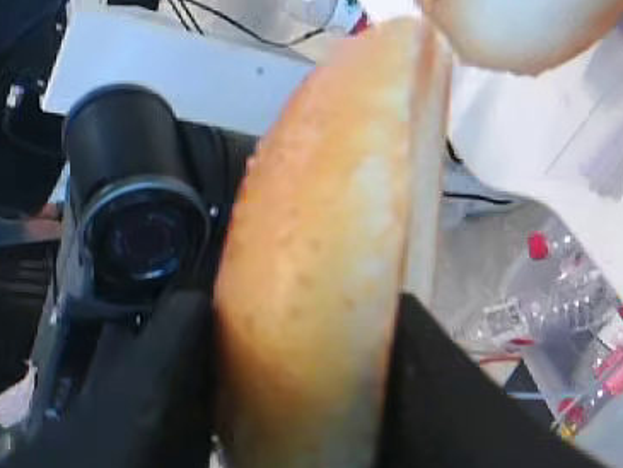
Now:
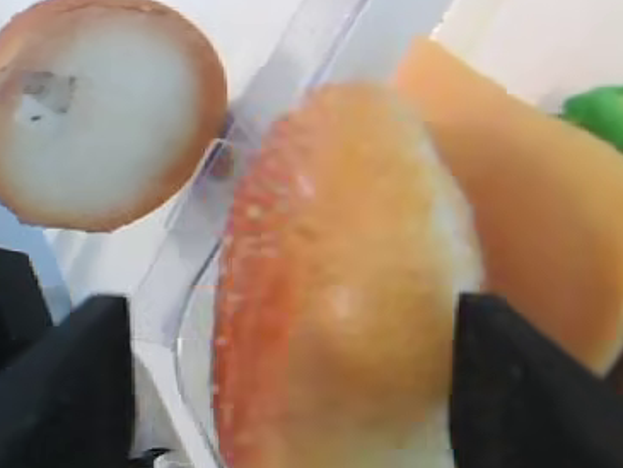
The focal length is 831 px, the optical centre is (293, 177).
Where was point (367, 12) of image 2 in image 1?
out of view
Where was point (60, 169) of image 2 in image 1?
[506, 6]
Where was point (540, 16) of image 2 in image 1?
out of view
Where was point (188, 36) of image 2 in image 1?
out of view
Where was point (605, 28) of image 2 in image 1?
out of view
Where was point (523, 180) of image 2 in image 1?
out of view
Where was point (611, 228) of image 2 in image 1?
out of view
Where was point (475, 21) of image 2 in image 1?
out of view
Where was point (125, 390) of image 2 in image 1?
on the gripper
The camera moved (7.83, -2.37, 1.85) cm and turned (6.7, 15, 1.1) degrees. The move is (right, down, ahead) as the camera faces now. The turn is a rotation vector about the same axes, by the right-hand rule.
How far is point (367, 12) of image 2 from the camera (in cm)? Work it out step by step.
In image 1: out of view, so can't triangulate
Depth by eye: about 25.9 cm
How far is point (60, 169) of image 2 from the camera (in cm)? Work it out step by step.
In image 1: (506, 6)
Lens distortion: small
With the camera's turn undone = (506, 6) rotated by (-6.7, -15, -1.1) degrees = (280, 108)
Disparity in x = 280 - 60 = 220 px
Pixels from centre = 280 - 293 = -13 px
Depth = (focal length * move right - pixels from centre * move ahead) / disparity = (831 * 7.83 - (-13) * 1.85) / 220 = (6506.73 - (-24.05)) / 220 = 6530.78 / 220 = 29.7 cm
